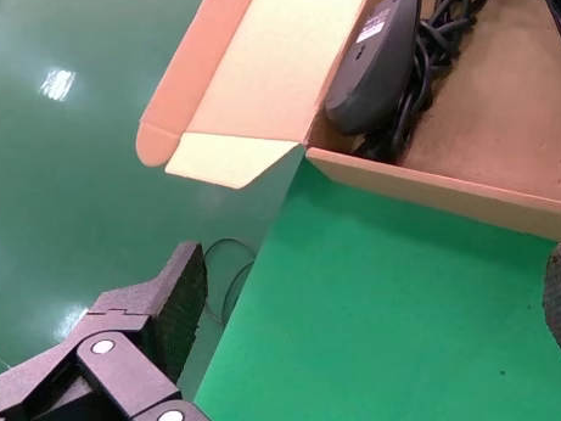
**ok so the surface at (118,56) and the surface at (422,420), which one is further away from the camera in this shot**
surface at (118,56)

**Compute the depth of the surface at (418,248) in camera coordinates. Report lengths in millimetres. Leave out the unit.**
355

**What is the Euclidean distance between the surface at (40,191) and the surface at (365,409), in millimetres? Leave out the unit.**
409

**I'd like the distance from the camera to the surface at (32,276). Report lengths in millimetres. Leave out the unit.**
541

